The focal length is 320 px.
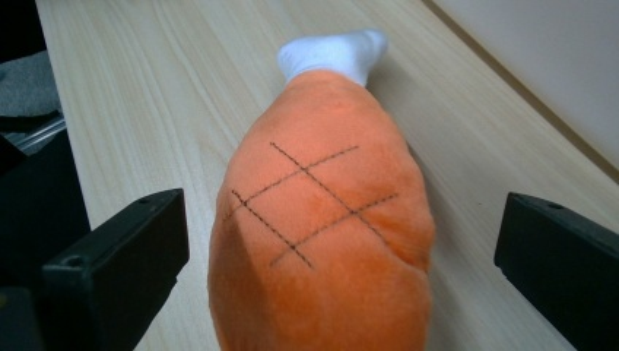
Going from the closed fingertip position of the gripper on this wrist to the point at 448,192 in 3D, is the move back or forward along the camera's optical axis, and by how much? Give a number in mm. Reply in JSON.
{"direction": "forward", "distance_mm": 27}

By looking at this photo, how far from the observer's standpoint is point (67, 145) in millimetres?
286

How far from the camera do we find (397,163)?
101 mm

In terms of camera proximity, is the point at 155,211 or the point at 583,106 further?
the point at 583,106

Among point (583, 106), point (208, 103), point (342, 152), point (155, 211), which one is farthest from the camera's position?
point (208, 103)

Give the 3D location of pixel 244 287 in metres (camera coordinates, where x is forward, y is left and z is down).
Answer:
(0.090, 0.018, 0.032)

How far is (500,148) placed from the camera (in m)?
0.143

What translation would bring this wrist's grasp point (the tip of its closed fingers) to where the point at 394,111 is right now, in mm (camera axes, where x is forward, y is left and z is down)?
(47, -34, -38)

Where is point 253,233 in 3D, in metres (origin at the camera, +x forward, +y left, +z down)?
(0.094, 0.016, 0.017)

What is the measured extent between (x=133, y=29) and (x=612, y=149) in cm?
27.2

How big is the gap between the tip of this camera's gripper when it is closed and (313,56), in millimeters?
64

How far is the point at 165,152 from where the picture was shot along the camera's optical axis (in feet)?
0.559

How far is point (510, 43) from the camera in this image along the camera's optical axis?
156mm

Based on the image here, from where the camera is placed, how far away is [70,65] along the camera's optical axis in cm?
20.9

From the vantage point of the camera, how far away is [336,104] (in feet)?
0.370

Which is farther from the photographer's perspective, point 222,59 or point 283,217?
point 222,59

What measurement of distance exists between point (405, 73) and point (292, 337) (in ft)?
0.457

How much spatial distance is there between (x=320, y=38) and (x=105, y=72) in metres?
0.148

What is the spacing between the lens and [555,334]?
0.374ft

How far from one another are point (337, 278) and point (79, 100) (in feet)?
0.660

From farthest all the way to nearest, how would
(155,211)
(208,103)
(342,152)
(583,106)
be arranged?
1. (208,103)
2. (583,106)
3. (342,152)
4. (155,211)

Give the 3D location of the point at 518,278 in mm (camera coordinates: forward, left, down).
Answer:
(83, -56, 27)

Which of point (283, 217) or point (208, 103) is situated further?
point (208, 103)

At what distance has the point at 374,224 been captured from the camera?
9.1 centimetres

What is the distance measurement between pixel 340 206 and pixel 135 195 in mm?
121

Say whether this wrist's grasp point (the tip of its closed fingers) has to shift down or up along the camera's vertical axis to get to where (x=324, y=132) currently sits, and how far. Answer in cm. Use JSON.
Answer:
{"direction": "up", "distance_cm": 2.1}

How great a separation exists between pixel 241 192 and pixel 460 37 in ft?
0.483
